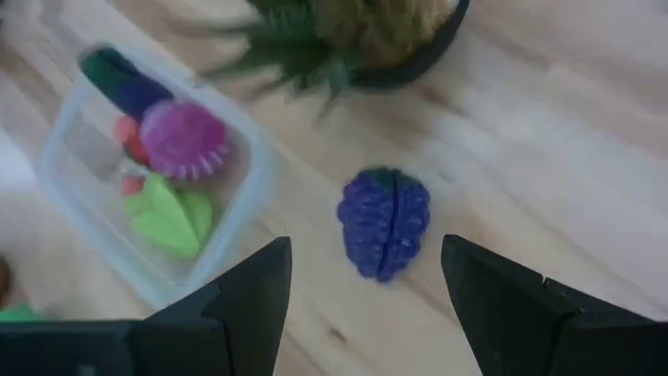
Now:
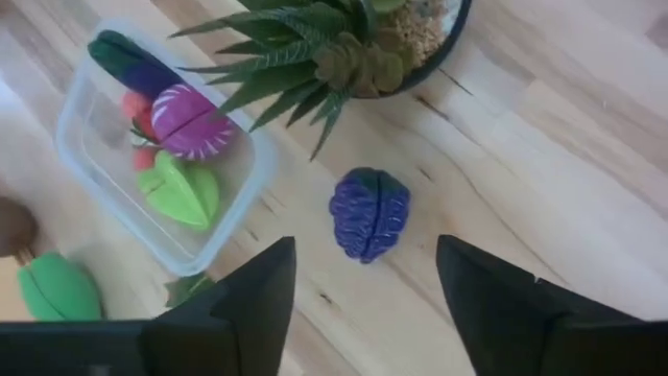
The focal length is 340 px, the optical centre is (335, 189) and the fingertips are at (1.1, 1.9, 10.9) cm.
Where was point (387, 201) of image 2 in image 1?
[405, 195]
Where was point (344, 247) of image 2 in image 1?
[357, 263]
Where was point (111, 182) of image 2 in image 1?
[97, 215]
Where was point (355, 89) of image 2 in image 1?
[361, 49]
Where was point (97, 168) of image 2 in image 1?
[85, 203]
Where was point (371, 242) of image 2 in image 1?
[388, 251]
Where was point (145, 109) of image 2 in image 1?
[136, 130]
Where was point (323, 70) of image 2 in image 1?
[325, 20]
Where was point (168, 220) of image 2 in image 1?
[153, 248]
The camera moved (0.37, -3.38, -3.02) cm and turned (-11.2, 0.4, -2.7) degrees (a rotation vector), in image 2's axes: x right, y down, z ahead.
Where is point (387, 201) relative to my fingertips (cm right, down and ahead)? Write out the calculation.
In image 1: (405, 195)
Lens distortion: small
With the camera's turn undone = (405, 195) rotated by (11.2, -0.4, 2.7) degrees = (405, 131)
Shift in y = 131 - 201 = -70 px
Pixels from centre = 131 - 189 = -58 px
Depth = (focal length × move down - pixels from centre × move ahead) / shift = (340 × (-3.38) - (-58) × (-3.02)) / (-70) = (-1149.2 - 175.16) / (-70) = -1324.36 / (-70) = 18.9 cm
Right of the camera = (x - centre x) × depth / focal length = (387 - 335) × 18.9 / 340 = 2.9 cm
Down from the camera = (y - centre y) × depth / focal length = (201 - 189) × 18.9 / 340 = 0.7 cm
Offset = (right, down, depth) - fingertips = (2.9, 0.7, 18.9) - (1.1, 1.9, 10.9) = (1.8, -1.2, 8.0) cm
Between the fingers? no
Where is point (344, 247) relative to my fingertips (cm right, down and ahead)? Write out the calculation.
In image 1: (357, 263)
Lens distortion: small
With the camera's turn undone = (357, 263) rotated by (11.2, -0.4, 2.7) degrees = (352, 196)
Shift in y = 196 - 247 = -51 px
Pixels from centre = 196 - 189 = 7 px
Depth = (focal length × move down - pixels from centre × move ahead) / shift = (340 × (-3.38) - 7 × (-3.02)) / (-51) = (-1149.2 - (-21.14)) / (-51) = -1128.06 / (-51) = 22.1 cm
Right of the camera = (x - centre x) × depth / focal length = (344 - 335) × 22.1 / 340 = 0.6 cm
Down from the camera = (y - centre y) × depth / focal length = (247 - 189) × 22.1 / 340 = 3.8 cm
Offset = (right, down, depth) - fingertips = (0.6, 3.8, 22.1) - (1.1, 1.9, 10.9) = (-0.5, 1.9, 11.2) cm
Between the fingers? no
